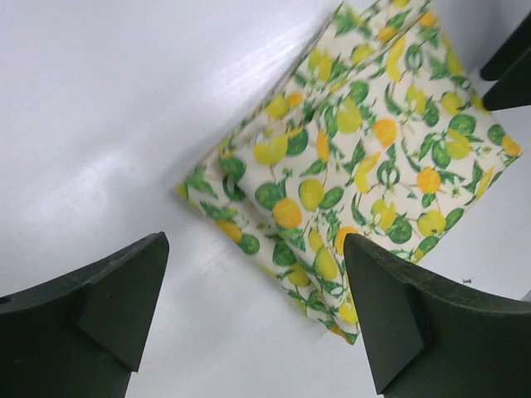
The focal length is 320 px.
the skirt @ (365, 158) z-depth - 23.5 centimeters
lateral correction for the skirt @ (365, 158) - right
